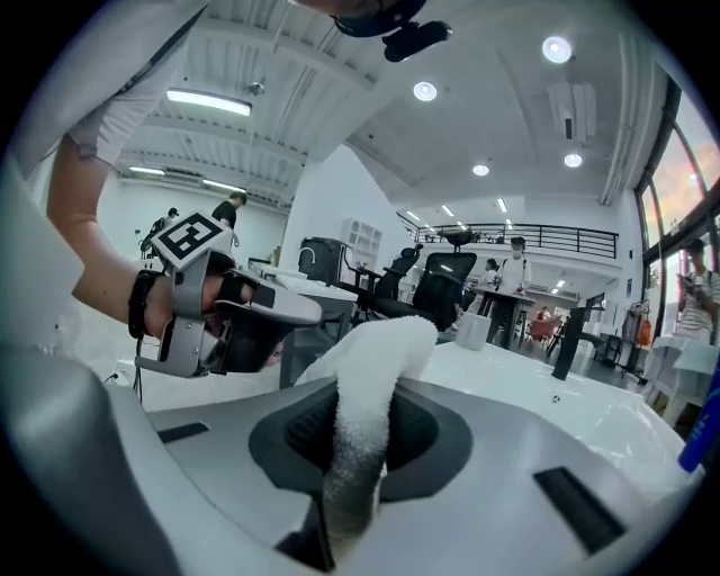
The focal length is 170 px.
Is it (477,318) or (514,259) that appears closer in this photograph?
(477,318)

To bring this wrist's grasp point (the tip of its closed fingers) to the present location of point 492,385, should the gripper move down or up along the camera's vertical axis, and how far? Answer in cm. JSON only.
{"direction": "down", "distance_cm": 13.6}

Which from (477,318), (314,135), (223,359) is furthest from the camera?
(314,135)

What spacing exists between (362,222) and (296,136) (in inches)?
92.67

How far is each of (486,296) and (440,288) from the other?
0.804m

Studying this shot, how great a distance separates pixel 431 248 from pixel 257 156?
278.74 inches

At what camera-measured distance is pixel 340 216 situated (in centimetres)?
360.8

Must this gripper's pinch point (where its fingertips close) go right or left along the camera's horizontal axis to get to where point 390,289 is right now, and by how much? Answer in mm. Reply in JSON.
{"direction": "right", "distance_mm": 268}

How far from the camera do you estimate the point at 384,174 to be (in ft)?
21.114

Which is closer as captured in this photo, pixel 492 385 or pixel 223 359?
pixel 223 359

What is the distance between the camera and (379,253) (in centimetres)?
452.1

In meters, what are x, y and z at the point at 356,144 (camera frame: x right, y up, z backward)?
(-0.293, 5.535, -5.338)

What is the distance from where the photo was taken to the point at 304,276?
2.115m

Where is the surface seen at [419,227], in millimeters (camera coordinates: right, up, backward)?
(2801, 3114, -8106)

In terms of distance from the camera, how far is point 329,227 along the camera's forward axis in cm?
343.7

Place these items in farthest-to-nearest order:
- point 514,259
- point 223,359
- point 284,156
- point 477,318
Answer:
1. point 284,156
2. point 514,259
3. point 477,318
4. point 223,359

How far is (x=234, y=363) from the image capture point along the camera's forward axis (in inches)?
6.23

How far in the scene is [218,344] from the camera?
0.463 feet

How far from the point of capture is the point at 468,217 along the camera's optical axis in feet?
21.109

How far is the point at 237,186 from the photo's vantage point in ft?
11.964

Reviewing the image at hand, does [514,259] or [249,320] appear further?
[514,259]

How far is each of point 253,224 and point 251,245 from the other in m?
0.696

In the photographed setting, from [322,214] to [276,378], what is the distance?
121.23 inches

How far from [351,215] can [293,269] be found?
2.023m

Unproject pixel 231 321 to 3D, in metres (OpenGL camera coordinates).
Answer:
(-0.136, -0.033, -0.147)

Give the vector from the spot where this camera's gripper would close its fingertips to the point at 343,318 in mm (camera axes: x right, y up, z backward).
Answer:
(-122, -138, -970)

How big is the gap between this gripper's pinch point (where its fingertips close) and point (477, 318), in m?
0.451
